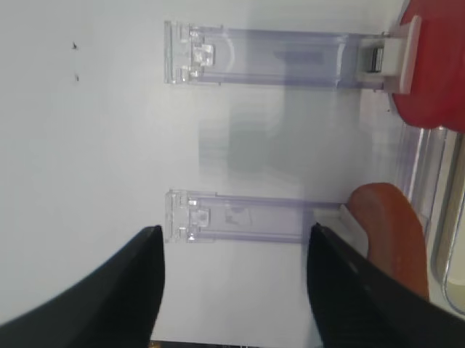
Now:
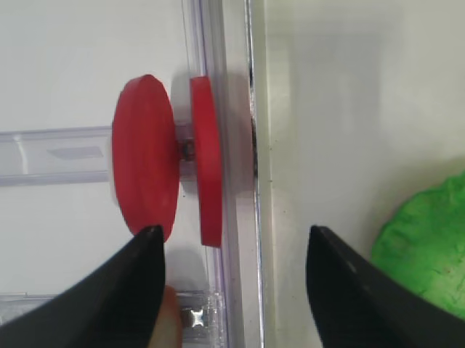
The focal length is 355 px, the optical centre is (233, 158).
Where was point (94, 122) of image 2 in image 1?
[323, 29]
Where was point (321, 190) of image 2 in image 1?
out of view
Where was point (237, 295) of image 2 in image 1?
[418, 209]
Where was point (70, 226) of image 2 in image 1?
[274, 129]
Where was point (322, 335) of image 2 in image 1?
on the gripper
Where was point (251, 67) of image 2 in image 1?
out of view
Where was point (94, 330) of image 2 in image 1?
on the gripper
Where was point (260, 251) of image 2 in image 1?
[450, 169]
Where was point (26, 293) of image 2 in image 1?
[217, 191]
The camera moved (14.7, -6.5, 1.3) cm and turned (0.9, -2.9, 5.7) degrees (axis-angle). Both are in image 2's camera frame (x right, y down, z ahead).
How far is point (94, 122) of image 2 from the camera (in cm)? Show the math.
Match in image 1: (323, 29)
Lens distortion: small
Without the rotation = (323, 29) rotated by (-0.9, 2.9, -5.7) degrees = (329, 24)
Parallax in x = 329 - 94 = 235 px
Pixels from centre = 329 - 233 = 96 px
Depth = (focal length · move right - pixels from centre · move ahead) / parallax = (355 · 14.7 - 96 · 1.3) / 235 = (5218.5 - 124.8) / 235 = 5093.7 / 235 = 21.7 cm
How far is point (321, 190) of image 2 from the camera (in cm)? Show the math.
Match in image 1: out of view, so can't triangulate
Estimated depth ≈ 22.0 cm
